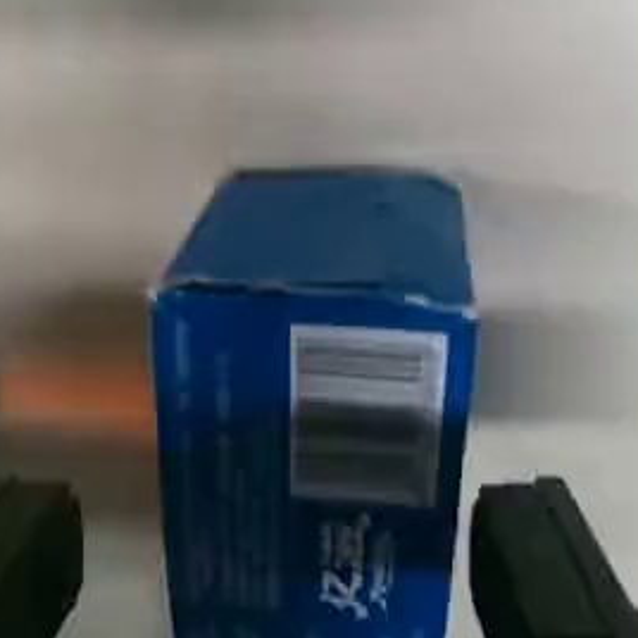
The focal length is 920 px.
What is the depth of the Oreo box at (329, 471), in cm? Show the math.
Real size ≈ 5.2 cm
Edge pixels: (163, 471), (460, 471)
Size in the image = 460 - 163 = 297 px
Depth = focal length · real size / size in the image = 920 · 5.2 / 297 = 16.1 cm
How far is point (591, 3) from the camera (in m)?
0.19
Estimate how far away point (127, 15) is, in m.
0.20
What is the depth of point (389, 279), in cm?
15.1
